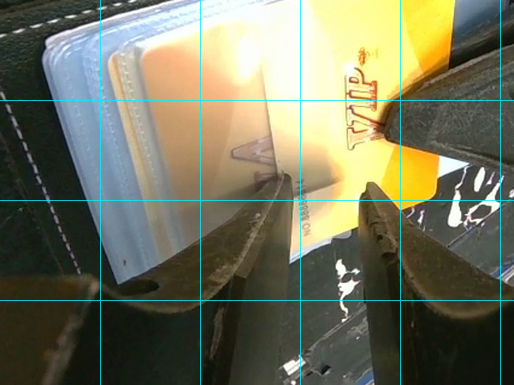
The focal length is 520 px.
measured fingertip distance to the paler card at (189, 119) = 4.5 centimeters
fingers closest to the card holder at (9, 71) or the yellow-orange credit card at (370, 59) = The yellow-orange credit card
